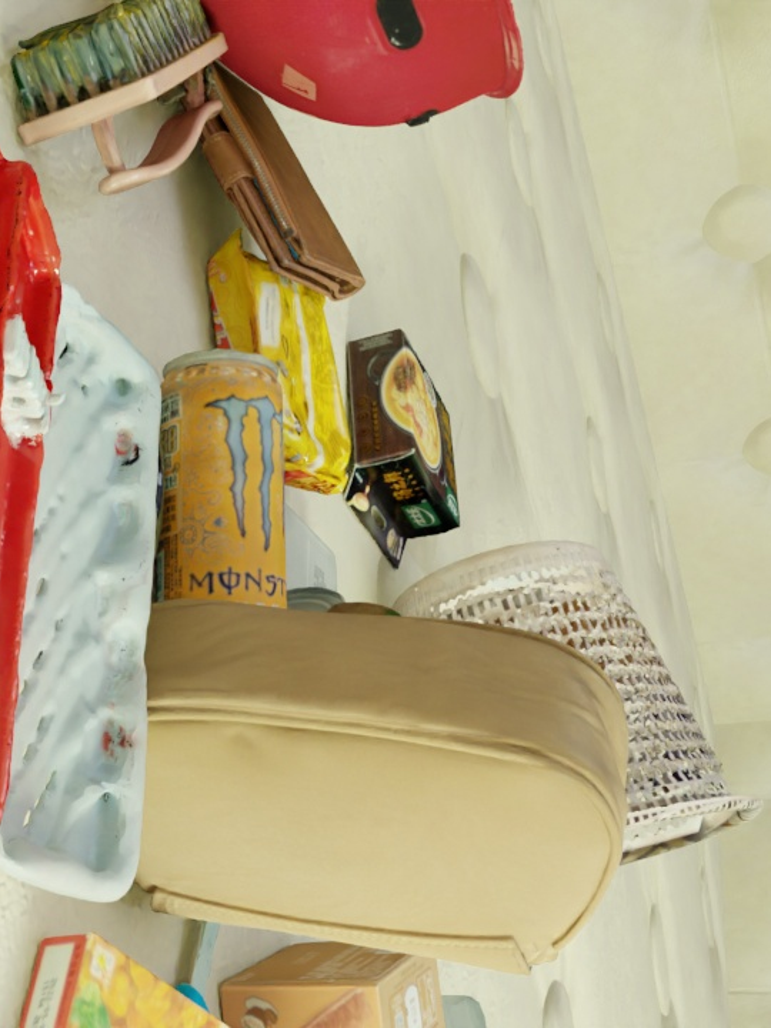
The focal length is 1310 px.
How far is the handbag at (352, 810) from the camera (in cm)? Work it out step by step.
Opposite edges: (143, 800), (627, 797)
Actual span ≈ 18.4 cm
Apparent span = √((627 - 143)² + (800 - 797)²) = 484 px
Depth = focal length · actual span / apparent span = 1310 · 18.4 / 484 = 49.8 cm
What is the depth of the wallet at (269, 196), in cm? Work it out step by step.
Opposite edges: (202, 70), (331, 299)
Actual span ≈ 14.1 cm
Apparent span = √((331 - 202)² + (299 - 70)²) = 263 px
Depth = focal length · actual span / apparent span = 1310 · 14.1 / 263 = 70.2 cm
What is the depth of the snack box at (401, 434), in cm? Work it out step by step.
Opposite edges: (376, 334), (399, 566)
Actual span ≈ 16.2 cm
Apparent span = √((399 - 376)² + (566 - 334)²) = 233 px
Depth = focal length · actual span / apparent span = 1310 · 16.2 / 233 = 91.1 cm
